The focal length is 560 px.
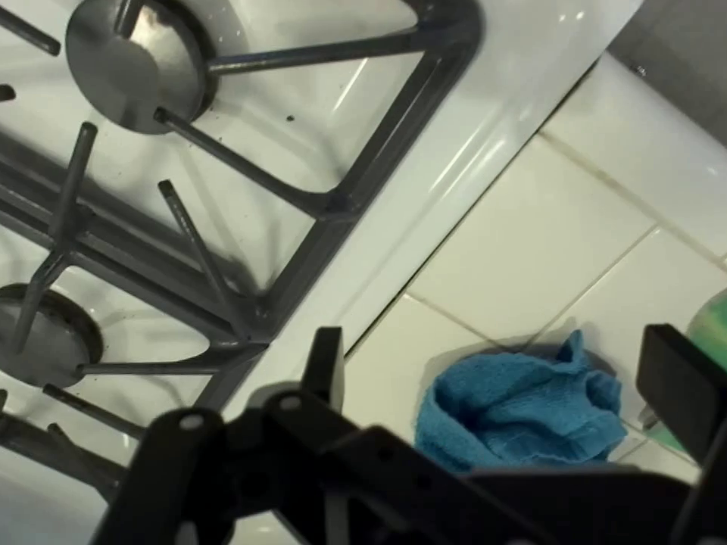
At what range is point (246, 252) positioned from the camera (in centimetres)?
36.0

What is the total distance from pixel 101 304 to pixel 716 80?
1228mm

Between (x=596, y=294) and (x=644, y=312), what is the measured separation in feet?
0.100

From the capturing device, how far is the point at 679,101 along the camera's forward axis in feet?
3.747

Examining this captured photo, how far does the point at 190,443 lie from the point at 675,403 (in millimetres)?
115

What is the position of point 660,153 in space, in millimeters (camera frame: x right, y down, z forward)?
(142, -57, 259)

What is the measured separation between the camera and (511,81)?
10.02 inches

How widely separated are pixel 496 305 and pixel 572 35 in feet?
0.477

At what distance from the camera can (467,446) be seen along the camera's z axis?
33.7 centimetres

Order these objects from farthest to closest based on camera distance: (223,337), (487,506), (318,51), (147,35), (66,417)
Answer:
(66,417)
(223,337)
(147,35)
(318,51)
(487,506)

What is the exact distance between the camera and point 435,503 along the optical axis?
7.9cm

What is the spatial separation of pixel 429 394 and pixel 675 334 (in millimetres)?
206

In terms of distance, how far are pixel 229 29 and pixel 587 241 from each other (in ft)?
0.708

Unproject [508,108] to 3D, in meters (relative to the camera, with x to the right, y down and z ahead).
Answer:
(0.069, -0.078, 0.261)

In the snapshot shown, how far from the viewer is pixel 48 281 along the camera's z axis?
0.335m

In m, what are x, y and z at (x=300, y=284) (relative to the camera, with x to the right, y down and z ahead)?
(-0.037, 0.007, 0.329)

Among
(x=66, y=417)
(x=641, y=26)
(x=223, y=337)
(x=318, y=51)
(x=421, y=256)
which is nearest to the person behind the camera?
(x=318, y=51)

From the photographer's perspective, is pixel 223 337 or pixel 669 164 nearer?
pixel 669 164

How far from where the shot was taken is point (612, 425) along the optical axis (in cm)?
31.0

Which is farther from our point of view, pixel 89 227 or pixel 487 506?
pixel 89 227

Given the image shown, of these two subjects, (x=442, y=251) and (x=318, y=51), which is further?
(x=442, y=251)

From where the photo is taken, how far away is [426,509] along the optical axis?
7.8cm

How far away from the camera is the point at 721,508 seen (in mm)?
74
